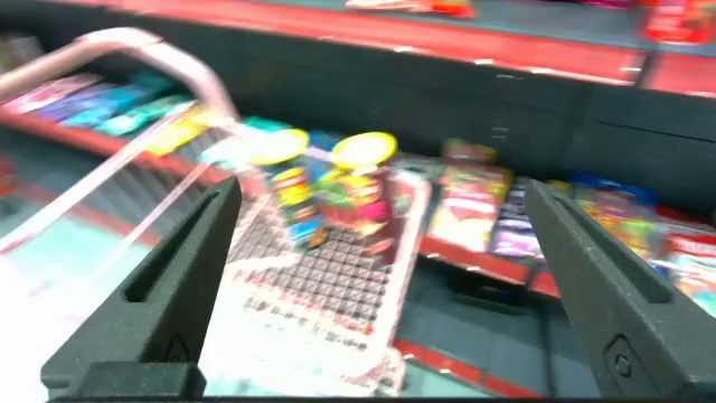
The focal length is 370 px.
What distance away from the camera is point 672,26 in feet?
1.390

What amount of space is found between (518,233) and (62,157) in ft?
7.278

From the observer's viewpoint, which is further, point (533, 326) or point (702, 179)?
point (533, 326)

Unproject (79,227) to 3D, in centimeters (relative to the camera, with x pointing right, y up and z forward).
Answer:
(-118.9, -7.7, 155.0)

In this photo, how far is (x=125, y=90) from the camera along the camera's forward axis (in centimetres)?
122.7

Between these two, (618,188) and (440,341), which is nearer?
(618,188)

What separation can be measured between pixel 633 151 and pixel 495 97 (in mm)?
313

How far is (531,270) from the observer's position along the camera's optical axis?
2.313ft

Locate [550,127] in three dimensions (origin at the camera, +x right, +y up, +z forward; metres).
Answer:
(0.437, 0.186, 0.809)

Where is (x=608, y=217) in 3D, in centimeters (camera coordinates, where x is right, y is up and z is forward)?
(51.5, -1.6, 73.7)

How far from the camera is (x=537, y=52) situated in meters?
0.461

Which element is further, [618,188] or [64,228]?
[64,228]

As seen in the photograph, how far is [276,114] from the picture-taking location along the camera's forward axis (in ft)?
3.659

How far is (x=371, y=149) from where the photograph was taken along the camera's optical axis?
1.538ft

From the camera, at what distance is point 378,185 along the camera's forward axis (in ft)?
1.598

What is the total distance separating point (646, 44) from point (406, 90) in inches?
20.80

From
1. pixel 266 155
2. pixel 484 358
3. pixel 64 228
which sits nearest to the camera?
pixel 266 155

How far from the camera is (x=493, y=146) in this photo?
894 millimetres

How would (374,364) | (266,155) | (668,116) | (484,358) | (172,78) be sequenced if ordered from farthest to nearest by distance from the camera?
(172,78) > (484,358) > (668,116) > (266,155) > (374,364)

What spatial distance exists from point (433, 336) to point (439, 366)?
82 millimetres

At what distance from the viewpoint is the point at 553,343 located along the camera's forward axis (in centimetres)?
100.3

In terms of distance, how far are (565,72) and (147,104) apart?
120.2 cm

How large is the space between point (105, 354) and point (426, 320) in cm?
106.5
